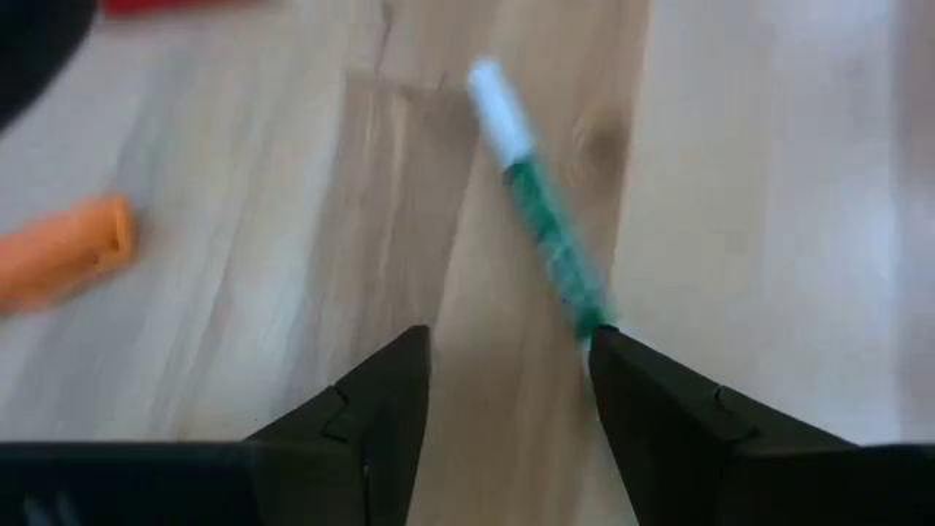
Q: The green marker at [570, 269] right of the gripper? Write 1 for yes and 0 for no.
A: 1
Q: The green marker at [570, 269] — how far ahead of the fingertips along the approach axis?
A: 20 mm
